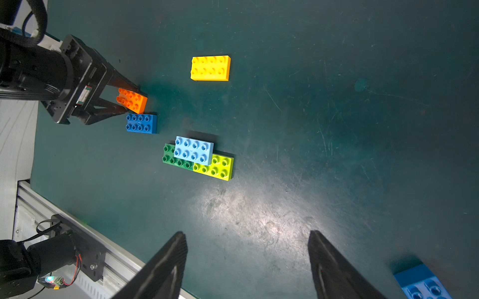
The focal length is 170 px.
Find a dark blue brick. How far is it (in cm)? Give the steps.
Position in the image: (141, 123)
Edge pixels: (141, 114), (141, 132)
Size in pixels = 132 − 114 = 18 px
Real size ≈ 3.2 cm
Distance from the camera = focal length × real size / size in pixels = 170 × 3.2 / 18 = 30.2 cm
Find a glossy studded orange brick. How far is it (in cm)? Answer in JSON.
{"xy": [132, 100], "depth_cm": 30.9}
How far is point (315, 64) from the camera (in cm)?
22.0
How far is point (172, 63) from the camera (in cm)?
30.3
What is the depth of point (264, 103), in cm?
24.2
